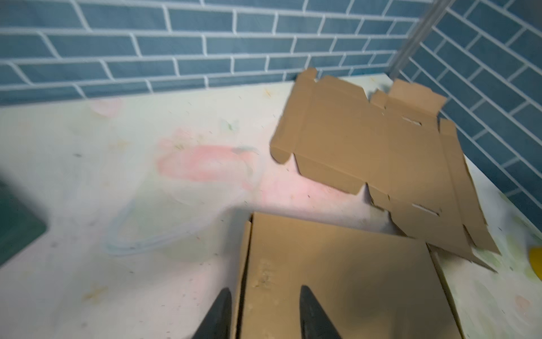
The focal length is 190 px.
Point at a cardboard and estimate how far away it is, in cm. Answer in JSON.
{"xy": [356, 143], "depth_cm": 44.2}
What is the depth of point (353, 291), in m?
0.232
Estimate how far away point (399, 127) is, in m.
0.506
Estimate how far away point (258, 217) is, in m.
0.260
